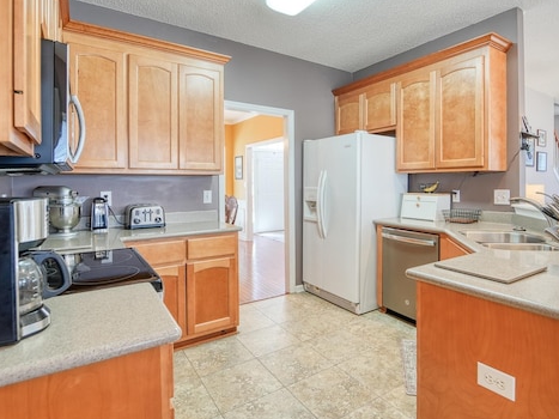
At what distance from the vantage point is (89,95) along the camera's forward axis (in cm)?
247

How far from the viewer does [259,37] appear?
3211 millimetres

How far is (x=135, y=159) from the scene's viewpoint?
104 inches

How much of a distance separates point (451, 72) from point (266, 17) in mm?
1636

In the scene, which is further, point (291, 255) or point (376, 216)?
point (291, 255)

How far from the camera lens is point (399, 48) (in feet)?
10.9

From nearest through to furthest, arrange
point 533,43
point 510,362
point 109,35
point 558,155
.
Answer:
point 510,362, point 109,35, point 533,43, point 558,155

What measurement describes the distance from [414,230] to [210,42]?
8.34ft

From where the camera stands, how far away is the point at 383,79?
3.30 metres

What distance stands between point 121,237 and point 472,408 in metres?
2.19

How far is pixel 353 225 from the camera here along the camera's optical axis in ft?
10.2

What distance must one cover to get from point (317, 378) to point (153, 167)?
1916mm

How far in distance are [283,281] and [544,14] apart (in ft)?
12.1

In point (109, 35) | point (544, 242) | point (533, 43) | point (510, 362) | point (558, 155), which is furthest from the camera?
point (558, 155)

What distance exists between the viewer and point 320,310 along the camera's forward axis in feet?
10.8

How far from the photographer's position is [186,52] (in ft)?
8.95

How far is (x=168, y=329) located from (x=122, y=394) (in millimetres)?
162

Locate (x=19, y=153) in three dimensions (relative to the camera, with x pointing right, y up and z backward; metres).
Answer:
(-0.69, 0.15, -0.97)

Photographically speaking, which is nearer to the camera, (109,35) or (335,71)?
(109,35)

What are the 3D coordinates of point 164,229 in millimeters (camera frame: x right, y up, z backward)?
(-873, -145, -2734)

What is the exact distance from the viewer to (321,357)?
243 cm

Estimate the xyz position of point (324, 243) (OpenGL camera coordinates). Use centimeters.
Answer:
(48, -34, -345)

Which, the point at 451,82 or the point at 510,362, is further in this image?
the point at 451,82
